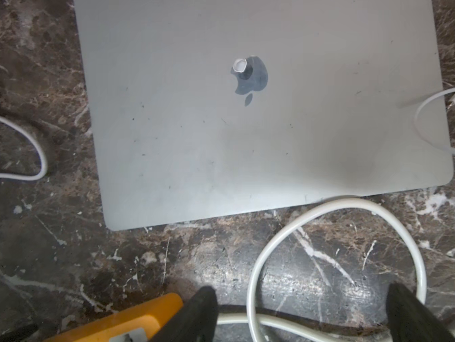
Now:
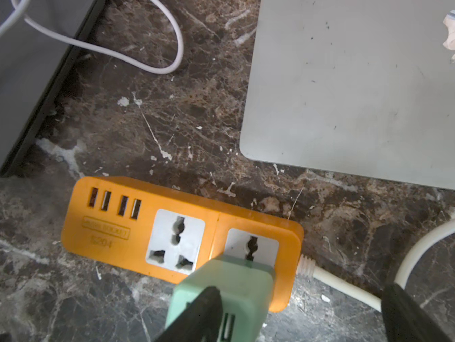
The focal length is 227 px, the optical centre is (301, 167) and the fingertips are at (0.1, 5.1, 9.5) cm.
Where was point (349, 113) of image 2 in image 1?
[178, 171]
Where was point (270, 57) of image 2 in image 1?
[110, 144]
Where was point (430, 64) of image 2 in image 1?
[230, 112]
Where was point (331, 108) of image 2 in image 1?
[164, 171]
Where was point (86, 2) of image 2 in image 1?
out of view
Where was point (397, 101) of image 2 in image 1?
[212, 150]
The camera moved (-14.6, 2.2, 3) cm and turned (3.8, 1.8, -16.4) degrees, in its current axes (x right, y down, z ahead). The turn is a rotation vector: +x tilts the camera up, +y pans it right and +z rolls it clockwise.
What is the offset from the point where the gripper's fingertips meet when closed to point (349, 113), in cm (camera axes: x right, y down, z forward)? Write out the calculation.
Same point in image 1: (178, 171)
Lens distortion: small
With the camera's turn undone = (178, 171) rotated by (-3.8, -1.8, 16.4) degrees = (171, 150)
Disparity in x = 171 - 349 = -178 px
Pixels from centre = 171 - 301 = -130 px
Depth = (focal length * move right - pixels from centre * move ahead) / disparity = (227 * (-14.6) - (-130) * 3) / (-178) = (-3314.2 - (-390)) / (-178) = -2924.2 / (-178) = 16.4 cm
Right of the camera ≈ 3.4 cm
Down from the camera ≈ -3.7 cm
Offset = (right, down, depth) - fingertips = (3.4, -3.7, 16.4) - (0.1, 5.1, 9.5) = (3.3, -8.8, 6.9) cm
Would the fingertips close on that exact spot? no
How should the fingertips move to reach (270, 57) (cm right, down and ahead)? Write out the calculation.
Same point in image 1: (110, 144)
Lens distortion: small
With the camera's turn undone = (110, 144) rotated by (-3.8, -1.8, 16.4) degrees = (113, 104)
Disparity in x = 113 - 270 = -157 px
Pixels from centre = 113 - 301 = -188 px
Depth = (focal length * move right - pixels from centre * move ahead) / disparity = (227 * (-14.6) - (-188) * 3) / (-157) = (-3314.2 - (-564)) / (-157) = -2750.2 / (-157) = 17.5 cm
Right of the camera ≈ -2.4 cm
Down from the camera ≈ -7.9 cm
Offset = (right, down, depth) - fingertips = (-2.4, -7.9, 17.5) - (0.1, 5.1, 9.5) = (-2.5, -13.0, 8.0) cm
Would the fingertips close on that exact spot? no
